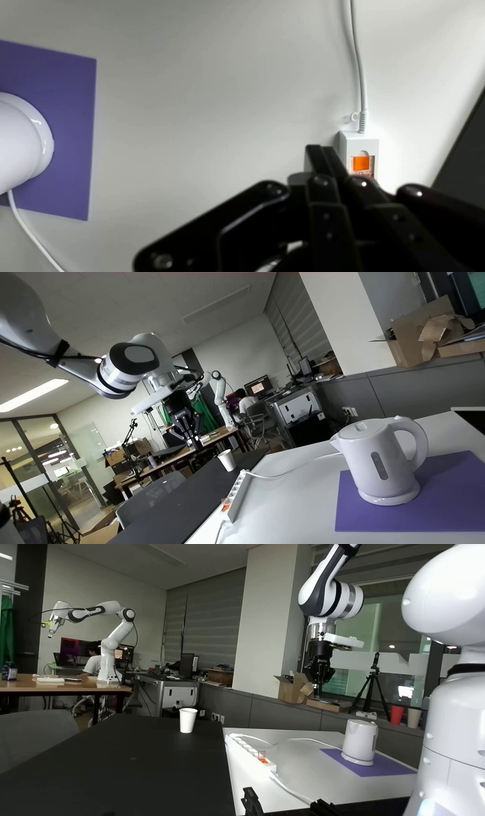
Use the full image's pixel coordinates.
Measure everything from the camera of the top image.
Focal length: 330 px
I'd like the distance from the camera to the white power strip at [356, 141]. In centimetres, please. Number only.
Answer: 44.7
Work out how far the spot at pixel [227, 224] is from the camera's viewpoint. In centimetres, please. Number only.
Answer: 10.0
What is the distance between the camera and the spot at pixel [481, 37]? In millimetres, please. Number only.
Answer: 430
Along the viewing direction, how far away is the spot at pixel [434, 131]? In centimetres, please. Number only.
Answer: 47.2
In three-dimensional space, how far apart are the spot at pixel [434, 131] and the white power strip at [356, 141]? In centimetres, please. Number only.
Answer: 12.9
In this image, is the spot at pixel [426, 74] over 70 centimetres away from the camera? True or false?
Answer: False
